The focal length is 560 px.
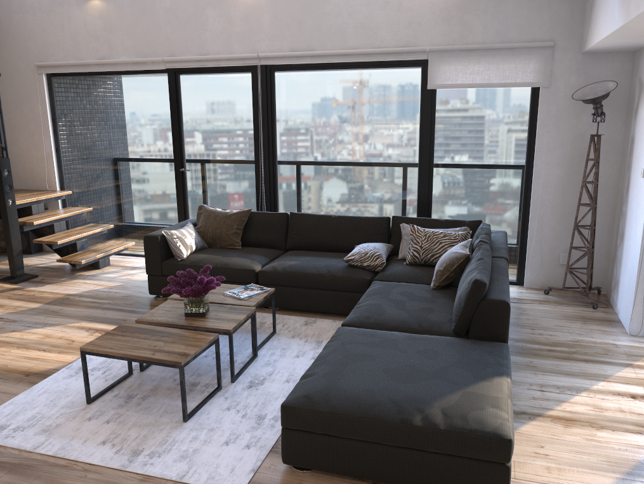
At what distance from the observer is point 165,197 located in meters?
6.22

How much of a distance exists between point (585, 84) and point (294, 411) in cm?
383

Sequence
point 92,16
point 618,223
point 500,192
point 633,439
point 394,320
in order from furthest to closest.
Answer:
point 92,16 → point 500,192 → point 618,223 → point 394,320 → point 633,439

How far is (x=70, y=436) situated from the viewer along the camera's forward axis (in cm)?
287

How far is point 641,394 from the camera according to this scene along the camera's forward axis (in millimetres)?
3258

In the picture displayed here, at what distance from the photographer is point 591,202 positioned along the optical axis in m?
4.62

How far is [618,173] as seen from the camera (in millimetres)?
4792

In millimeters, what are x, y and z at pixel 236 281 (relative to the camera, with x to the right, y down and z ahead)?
(-718, 328, 4711)

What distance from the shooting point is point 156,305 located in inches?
191

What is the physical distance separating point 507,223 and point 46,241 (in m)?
4.51

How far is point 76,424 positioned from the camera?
298 centimetres

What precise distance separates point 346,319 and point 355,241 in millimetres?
1598

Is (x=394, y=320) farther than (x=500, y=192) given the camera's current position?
No

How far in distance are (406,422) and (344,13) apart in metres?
4.00

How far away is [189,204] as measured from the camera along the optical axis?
617 cm

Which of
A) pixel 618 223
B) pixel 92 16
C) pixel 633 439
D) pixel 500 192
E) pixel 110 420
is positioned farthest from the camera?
pixel 92 16

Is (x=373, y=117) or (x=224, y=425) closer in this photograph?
(x=224, y=425)

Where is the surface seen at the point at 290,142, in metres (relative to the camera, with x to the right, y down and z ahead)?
(-0.31, -1.00, 5.67)

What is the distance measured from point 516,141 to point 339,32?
1.90 m

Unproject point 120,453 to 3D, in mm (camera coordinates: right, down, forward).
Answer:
(-978, 1029, 2718)

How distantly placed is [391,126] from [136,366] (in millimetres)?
3156

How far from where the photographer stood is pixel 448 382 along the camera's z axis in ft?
8.58

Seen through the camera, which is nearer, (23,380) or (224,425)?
(224,425)
